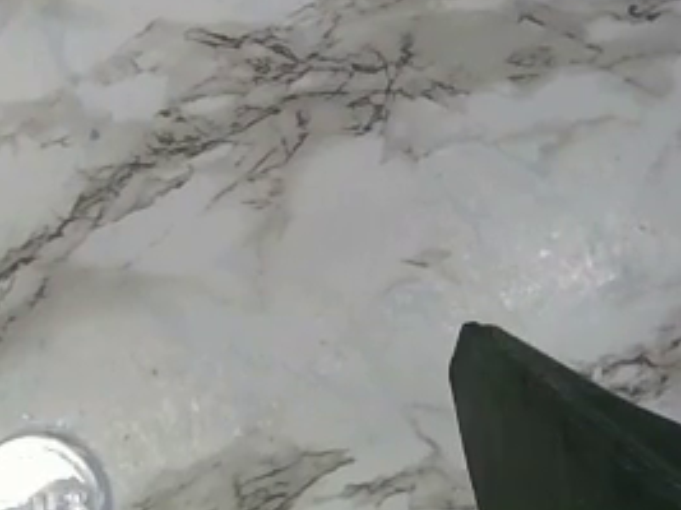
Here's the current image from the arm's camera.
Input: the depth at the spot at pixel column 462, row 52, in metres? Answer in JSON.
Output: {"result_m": 0.34}
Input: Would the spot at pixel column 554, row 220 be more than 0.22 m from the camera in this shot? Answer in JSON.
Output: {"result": true}
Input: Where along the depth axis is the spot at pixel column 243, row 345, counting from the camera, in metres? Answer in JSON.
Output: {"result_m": 0.33}
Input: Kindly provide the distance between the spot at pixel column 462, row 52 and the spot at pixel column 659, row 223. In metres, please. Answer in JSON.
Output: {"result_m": 0.08}
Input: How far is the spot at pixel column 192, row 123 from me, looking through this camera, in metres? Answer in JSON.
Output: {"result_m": 0.35}
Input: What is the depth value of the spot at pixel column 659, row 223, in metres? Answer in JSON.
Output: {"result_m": 0.32}
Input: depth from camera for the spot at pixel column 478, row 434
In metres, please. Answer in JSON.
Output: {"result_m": 0.14}
